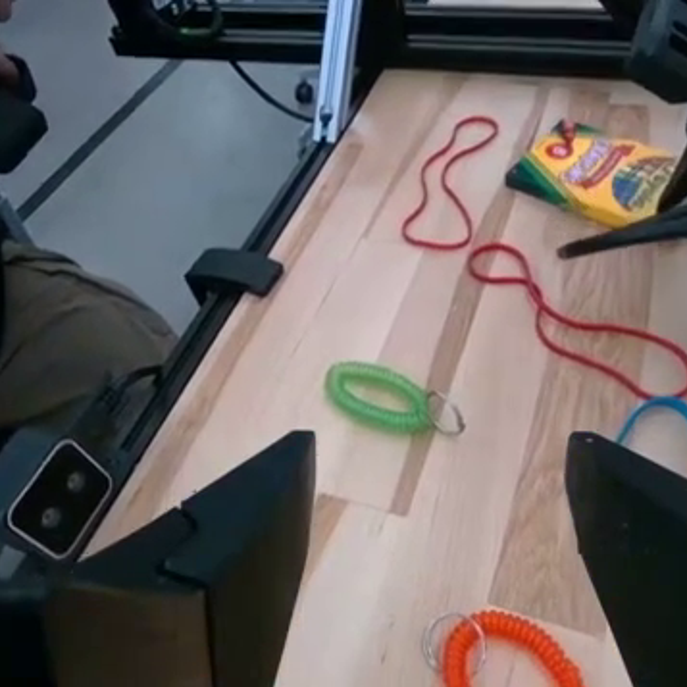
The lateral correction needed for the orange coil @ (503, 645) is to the right.
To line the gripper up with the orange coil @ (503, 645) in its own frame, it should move 1.5in to the right and 5.5in down.
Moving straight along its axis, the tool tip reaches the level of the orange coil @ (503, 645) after 3.6in.
